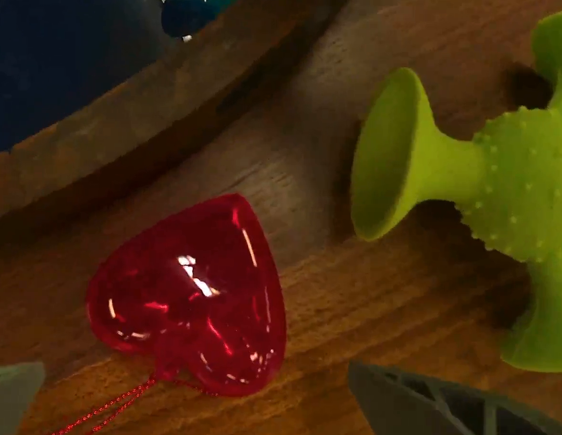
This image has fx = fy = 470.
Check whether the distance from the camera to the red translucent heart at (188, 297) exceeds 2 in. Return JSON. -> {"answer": true}
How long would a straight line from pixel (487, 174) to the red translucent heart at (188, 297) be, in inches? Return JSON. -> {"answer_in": 3.7}
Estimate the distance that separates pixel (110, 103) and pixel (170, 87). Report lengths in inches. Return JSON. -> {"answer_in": 0.6}
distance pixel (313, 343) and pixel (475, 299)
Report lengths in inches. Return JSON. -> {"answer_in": 2.4}
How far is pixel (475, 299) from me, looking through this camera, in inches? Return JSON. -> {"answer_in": 6.8}
